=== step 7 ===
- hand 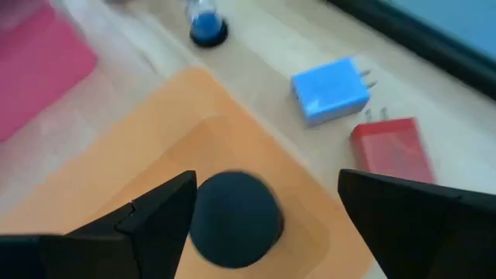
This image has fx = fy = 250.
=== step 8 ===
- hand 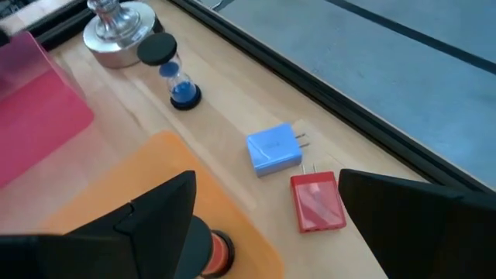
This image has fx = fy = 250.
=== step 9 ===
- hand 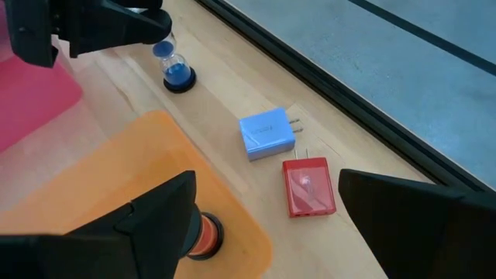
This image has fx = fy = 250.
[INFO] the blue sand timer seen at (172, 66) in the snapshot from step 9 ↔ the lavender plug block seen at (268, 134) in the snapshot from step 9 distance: 16cm
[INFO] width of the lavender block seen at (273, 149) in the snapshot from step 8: 6cm
